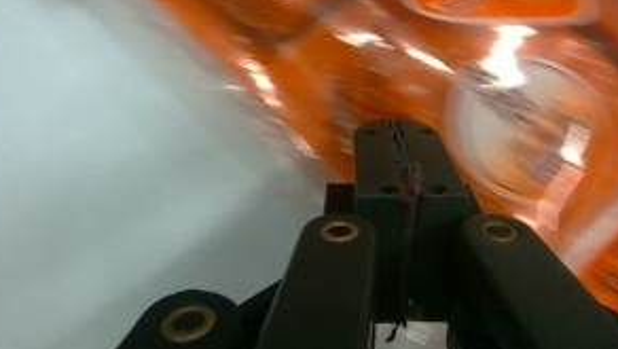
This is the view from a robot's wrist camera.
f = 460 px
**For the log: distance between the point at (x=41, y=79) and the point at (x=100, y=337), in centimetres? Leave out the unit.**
7.0

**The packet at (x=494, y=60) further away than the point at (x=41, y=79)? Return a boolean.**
false

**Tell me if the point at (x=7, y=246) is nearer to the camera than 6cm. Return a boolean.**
false

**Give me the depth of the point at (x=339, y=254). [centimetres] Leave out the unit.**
6.8

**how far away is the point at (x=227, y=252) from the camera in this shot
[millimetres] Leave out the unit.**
115

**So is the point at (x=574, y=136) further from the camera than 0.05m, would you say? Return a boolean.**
true

